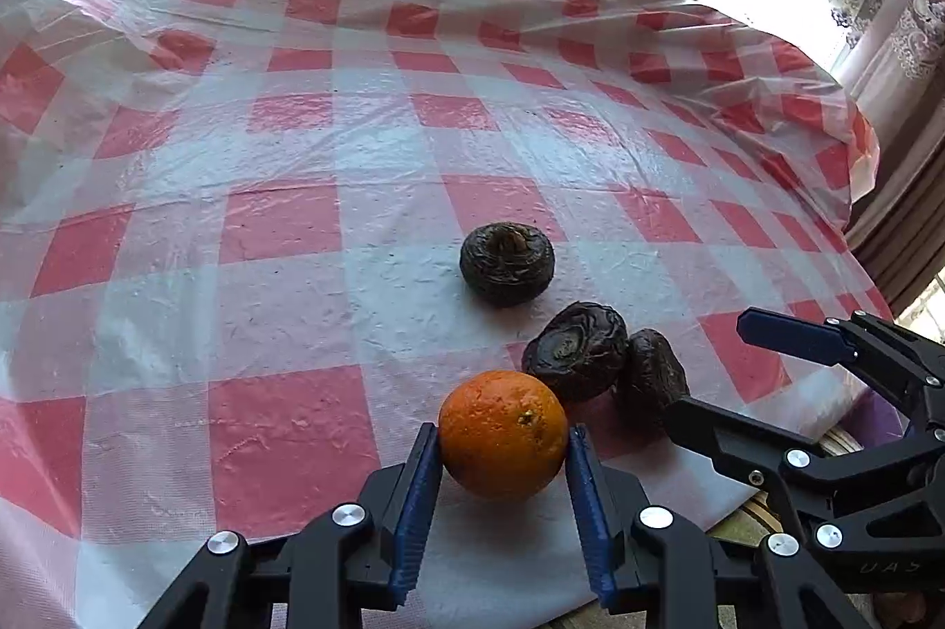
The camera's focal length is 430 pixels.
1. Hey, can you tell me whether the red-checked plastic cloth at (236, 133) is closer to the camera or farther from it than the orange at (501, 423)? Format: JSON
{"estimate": "farther"}
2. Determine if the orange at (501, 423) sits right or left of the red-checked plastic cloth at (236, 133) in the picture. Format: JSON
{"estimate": "right"}
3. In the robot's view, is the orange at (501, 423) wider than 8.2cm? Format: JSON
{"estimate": false}
